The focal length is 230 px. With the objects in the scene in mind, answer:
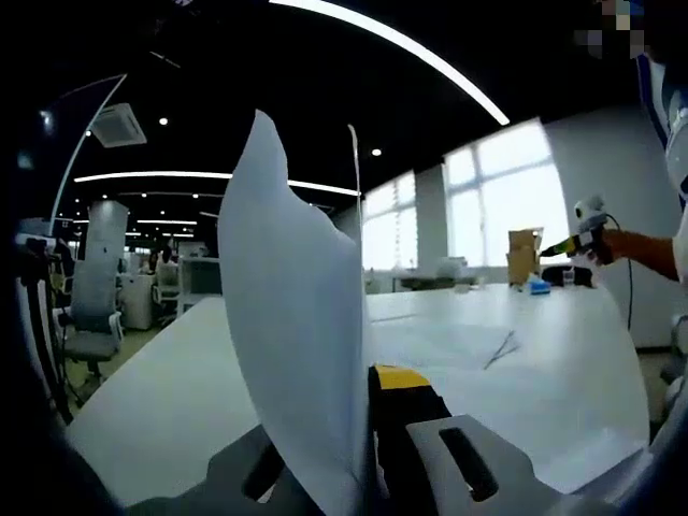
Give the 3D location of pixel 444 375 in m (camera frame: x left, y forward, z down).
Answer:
(-0.095, 0.235, 0.141)

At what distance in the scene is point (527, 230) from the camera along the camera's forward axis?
1.411 m

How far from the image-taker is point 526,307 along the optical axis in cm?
60.2

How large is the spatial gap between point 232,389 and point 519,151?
126.07 inches

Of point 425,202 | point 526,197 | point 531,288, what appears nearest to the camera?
point 531,288

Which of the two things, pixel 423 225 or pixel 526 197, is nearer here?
pixel 526 197

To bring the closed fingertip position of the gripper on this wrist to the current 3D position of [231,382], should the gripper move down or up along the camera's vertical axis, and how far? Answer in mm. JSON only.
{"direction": "down", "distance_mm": 88}

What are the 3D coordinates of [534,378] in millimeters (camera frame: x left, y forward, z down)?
(-194, 177, 138)

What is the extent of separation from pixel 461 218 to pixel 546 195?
4.287ft

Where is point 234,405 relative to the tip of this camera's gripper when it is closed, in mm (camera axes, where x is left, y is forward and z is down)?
(118, 26, 85)

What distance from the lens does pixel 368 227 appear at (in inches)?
198.90

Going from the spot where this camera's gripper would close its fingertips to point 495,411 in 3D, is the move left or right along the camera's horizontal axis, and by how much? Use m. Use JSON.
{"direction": "right", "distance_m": 0.118}

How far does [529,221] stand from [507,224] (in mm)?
303

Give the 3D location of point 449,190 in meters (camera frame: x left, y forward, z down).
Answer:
(-1.276, 3.148, -1.020)

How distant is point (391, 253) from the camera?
4331 mm

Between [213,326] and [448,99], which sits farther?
[448,99]

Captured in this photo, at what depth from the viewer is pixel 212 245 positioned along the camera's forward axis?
244.6 centimetres

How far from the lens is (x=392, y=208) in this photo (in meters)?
4.344

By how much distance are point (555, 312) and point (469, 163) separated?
116.54 inches

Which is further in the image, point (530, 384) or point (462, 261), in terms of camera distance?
point (462, 261)

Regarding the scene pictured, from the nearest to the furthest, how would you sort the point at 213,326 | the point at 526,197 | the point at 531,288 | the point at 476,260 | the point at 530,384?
the point at 530,384 → the point at 213,326 → the point at 531,288 → the point at 526,197 → the point at 476,260

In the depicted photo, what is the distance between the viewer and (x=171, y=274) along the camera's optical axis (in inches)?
94.65

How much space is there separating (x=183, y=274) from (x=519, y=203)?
11.433 ft

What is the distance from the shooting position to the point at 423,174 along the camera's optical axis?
11.762ft

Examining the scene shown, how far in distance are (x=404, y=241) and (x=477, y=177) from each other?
1755 mm

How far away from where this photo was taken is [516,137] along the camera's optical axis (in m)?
2.123

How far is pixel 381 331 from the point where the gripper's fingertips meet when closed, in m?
0.359
